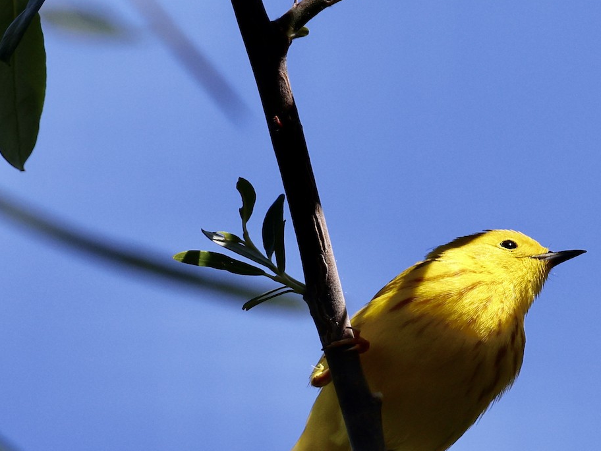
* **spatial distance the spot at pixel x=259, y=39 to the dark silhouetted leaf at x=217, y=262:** 2.6 inches
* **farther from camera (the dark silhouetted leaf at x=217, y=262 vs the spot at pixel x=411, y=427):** the spot at pixel x=411, y=427
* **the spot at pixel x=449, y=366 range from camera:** 21.3 inches
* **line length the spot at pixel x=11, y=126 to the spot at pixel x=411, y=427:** 9.8 inches
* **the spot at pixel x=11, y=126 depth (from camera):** 14.2 inches
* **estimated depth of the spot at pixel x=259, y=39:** 13.6 inches
